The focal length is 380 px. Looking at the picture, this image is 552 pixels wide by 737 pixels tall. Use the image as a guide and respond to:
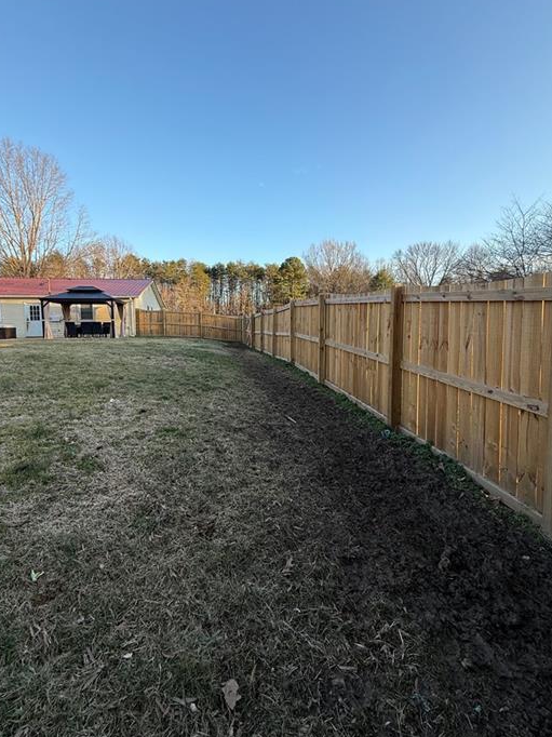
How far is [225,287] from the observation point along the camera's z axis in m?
45.4

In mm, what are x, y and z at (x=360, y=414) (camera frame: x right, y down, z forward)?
(1202, 642, 5477)

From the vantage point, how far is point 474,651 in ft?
5.59

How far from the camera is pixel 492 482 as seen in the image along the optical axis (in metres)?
3.05

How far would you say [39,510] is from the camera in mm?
2617

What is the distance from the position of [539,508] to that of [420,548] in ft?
2.87

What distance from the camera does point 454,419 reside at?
11.7 ft

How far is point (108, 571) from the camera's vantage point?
2120mm

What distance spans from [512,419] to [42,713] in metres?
3.07

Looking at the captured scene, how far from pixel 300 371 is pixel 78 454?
665 cm

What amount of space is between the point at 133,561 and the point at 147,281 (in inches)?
1015

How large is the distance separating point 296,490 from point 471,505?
1.32 meters

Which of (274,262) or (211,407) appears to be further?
(274,262)

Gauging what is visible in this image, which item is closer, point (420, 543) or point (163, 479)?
point (420, 543)

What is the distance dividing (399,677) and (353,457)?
2439 mm

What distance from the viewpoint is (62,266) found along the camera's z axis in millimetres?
30270

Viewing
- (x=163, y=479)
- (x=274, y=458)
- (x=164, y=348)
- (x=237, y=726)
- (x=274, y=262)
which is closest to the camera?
(x=237, y=726)

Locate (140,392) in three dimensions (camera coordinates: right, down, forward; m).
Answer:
(-2.10, 0.36, 5.83)

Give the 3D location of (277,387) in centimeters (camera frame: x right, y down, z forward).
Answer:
(1, 36, 752)

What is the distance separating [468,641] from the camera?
5.76 feet

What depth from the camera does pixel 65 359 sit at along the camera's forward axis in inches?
321

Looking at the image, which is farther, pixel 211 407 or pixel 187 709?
pixel 211 407

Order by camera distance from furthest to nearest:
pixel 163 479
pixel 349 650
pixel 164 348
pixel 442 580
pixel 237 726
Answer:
pixel 164 348, pixel 163 479, pixel 442 580, pixel 349 650, pixel 237 726
